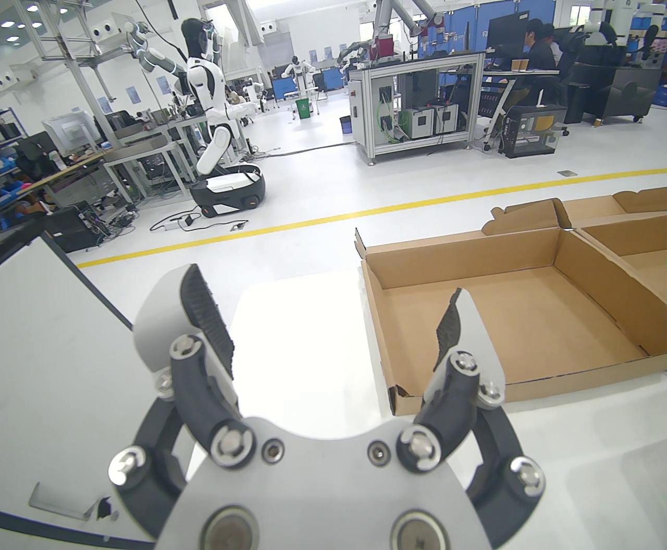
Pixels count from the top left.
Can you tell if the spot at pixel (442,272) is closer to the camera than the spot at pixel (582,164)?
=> yes
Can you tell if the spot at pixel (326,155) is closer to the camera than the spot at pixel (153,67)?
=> no
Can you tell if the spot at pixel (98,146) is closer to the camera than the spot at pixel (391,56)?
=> no
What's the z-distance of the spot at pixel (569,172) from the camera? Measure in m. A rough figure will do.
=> 2.0
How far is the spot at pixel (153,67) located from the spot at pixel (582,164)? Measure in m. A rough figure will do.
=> 4.3
